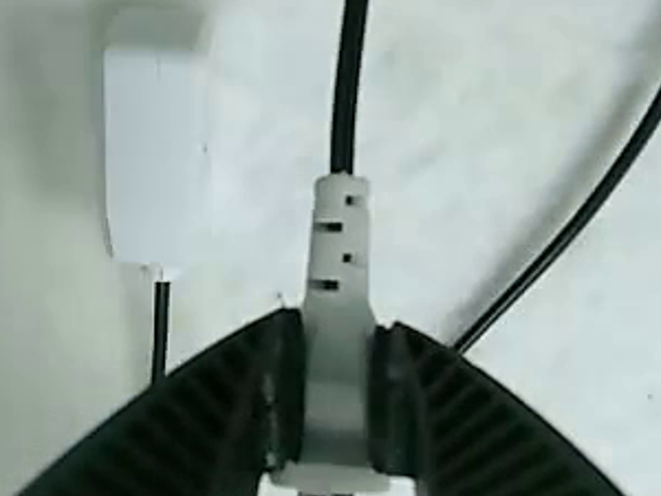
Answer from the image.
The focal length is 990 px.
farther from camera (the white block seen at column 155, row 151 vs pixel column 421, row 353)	white block seen at column 155, row 151
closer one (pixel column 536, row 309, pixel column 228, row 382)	pixel column 228, row 382
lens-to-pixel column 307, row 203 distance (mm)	227
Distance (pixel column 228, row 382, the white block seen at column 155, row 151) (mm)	96
